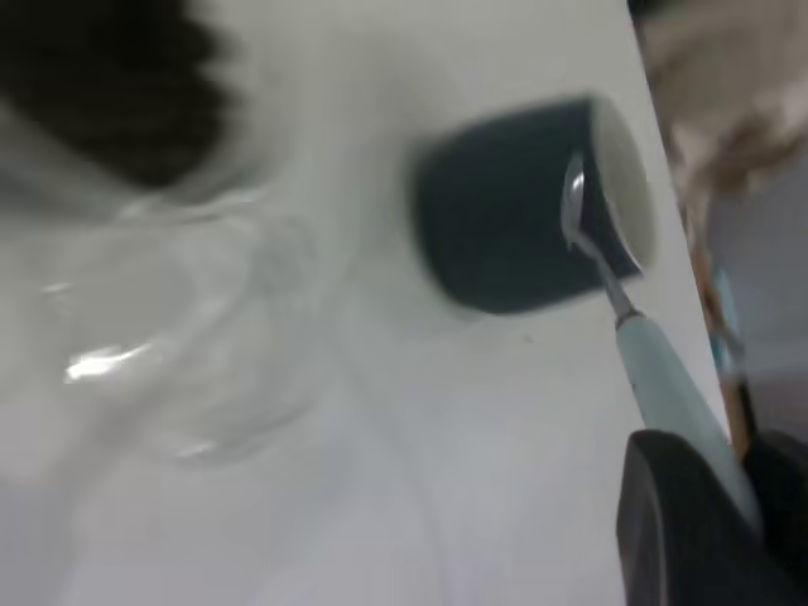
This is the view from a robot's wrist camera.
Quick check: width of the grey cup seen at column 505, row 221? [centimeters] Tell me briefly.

Best guess: 11.2 centimetres.

